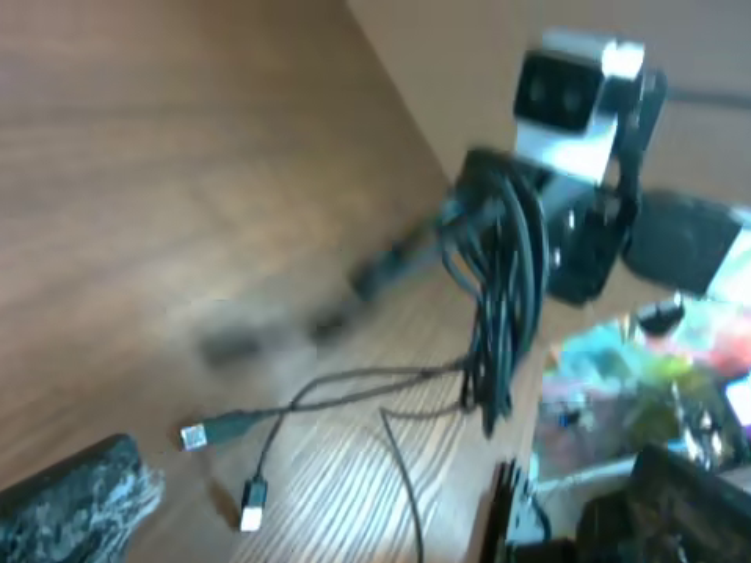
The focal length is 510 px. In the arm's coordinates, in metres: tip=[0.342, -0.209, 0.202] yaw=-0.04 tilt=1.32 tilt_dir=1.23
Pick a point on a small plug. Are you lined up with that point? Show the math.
Small plug: at (254, 493)
Spot straight below the gripper: below the image
Gap right in the image: about 0.122 m
Gap up in the image: about 0.075 m
Image right, in the arm's axes = (cos(yaw), sin(yaw)) = (cos(-0.04), sin(-0.04)) = (0.999, -0.040)
Image up, in the arm's axes = (-sin(yaw), cos(yaw)) = (0.040, 0.999)
Move = gap right * image right + gap up * image up = 0.122 * (0.999, -0.040) + 0.075 * (0.040, 0.999) = (0.125, 0.070) m
New position = tip + move = (0.342, -0.209) + (0.125, 0.070) = (0.467, -0.139) m
Length of the move = sqrt(0.125^2 + 0.070^2) = 0.143 m
Lined up (within 0.02 m)? 0.143 >= 0.02, so no
